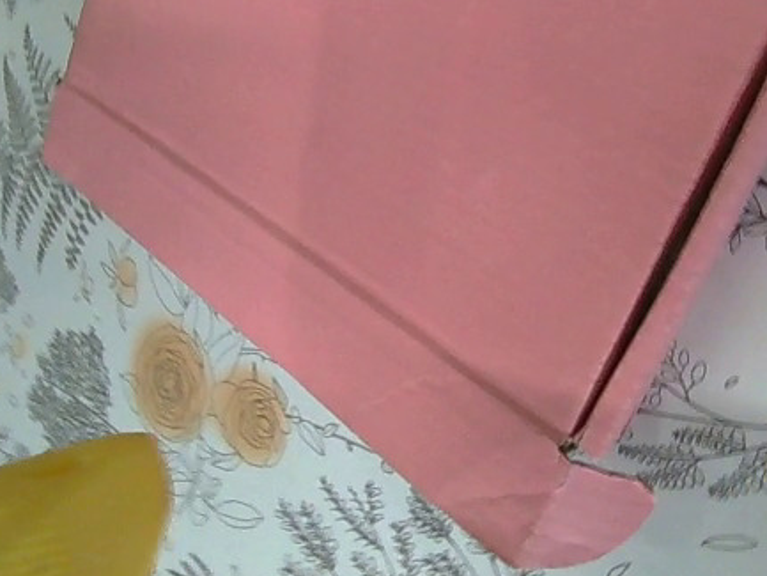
gripper pushed 0.042 meters where it points... still short of the slim salmon-pink card box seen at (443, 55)? Answer: yes
image from the wrist: is it up or down to get on the slim salmon-pink card box Answer: up
Please report the left/right offset of the slim salmon-pink card box from the gripper. In meters, please. Answer: left by 0.007 meters
